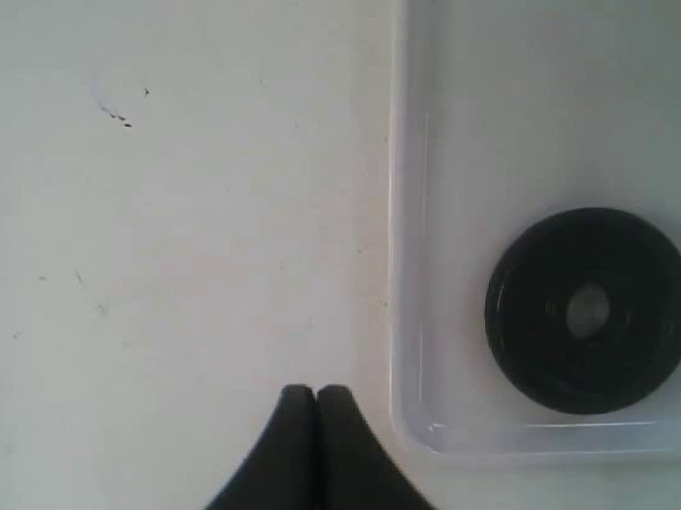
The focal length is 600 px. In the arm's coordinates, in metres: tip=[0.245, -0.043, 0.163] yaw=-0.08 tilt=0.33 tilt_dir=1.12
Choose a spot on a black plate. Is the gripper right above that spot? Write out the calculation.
Black plate: pixel (591, 309)
Where the gripper would land: (268, 321)
Error right in the image ≈ 0.141 m
Error up in the image ≈ 0.006 m
Image right, in the arm's axes = (cos(yaw), sin(yaw)) = (cos(-0.08), sin(-0.08)) = (0.997, -0.080)
Image up, in the arm's axes = (-sin(yaw), cos(yaw)) = (0.080, 0.997)
Move = error right × image right + error up × image up = 0.141 × (0.997, -0.080) + 0.006 × (0.080, 0.997) = (0.141, -0.005) m
New position = tip + move = (0.245, -0.043) + (0.141, -0.005) = (0.386, -0.048) m
Distance to move = √(0.141² + (-0.005)²) = 0.141 m
Lined up (within 0.02 m)? 0.141 ≥ 0.02, so no
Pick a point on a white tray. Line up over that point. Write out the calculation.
White tray: pixel (409, 246)
Where the gripper would land: (268, 321)
Error right in the image ≈ 0.063 m
Error up in the image ≈ 0.033 m
Image right, in the arm's axes = (cos(yaw), sin(yaw)) = (cos(-0.08), sin(-0.08)) = (0.997, -0.080)
Image up, in the arm's axes = (-sin(yaw), cos(yaw)) = (0.080, 0.997)
Move = error right × image right + error up × image up = 0.063 × (0.997, -0.080) + 0.033 × (0.080, 0.997) = (0.065, 0.028) m
New position = tip + move = (0.245, -0.043) + (0.065, 0.028) = (0.310, -0.015) m
Distance to move = √(0.065² + 0.028²) = 0.071 m
Lined up to begin with (within 0.02 m)? 0.071 ≥ 0.02, so no
